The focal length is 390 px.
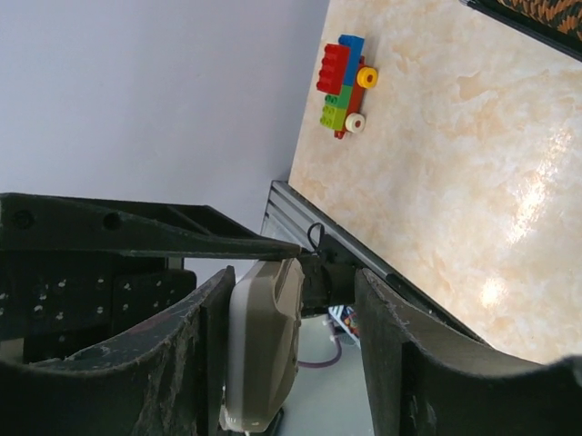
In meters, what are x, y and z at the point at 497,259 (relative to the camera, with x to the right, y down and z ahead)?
(0.215, 0.043, 0.398)

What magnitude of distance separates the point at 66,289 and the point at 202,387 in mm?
116

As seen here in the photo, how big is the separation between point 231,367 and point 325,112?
503mm

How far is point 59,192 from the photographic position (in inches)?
25.09

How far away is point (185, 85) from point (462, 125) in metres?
0.443

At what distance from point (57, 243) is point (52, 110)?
520 mm

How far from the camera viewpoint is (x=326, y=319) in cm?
65.1

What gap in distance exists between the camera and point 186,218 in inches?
8.16

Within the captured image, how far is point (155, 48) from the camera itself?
61.3 cm

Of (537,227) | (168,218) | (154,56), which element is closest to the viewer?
(168,218)

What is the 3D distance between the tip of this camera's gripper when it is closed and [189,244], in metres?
0.054

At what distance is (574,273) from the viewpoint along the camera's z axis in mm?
337

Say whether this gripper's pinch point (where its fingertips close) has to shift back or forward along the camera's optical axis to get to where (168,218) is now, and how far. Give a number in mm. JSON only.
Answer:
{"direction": "forward", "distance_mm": 60}

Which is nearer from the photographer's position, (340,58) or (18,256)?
(18,256)

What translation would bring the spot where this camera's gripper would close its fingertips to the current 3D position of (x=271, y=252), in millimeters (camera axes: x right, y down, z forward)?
(-10, -6, 25)

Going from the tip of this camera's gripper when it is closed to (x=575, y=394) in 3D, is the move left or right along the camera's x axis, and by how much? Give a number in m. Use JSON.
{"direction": "right", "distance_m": 0.024}

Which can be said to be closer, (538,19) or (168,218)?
(168,218)

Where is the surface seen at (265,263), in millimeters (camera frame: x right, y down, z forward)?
(-11, 20, 169)

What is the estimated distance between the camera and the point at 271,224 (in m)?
0.817

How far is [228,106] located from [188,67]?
0.094 metres

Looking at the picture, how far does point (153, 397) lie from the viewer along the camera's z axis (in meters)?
0.065

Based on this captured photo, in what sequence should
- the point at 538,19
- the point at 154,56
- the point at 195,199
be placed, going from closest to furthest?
1. the point at 538,19
2. the point at 154,56
3. the point at 195,199

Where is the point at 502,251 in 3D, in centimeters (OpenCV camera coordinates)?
(21.8, 3.4, 39.5)

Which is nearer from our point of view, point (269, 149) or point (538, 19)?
point (538, 19)

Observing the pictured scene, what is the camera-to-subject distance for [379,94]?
0.545m

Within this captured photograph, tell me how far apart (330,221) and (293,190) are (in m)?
0.134

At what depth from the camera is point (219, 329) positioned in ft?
0.382
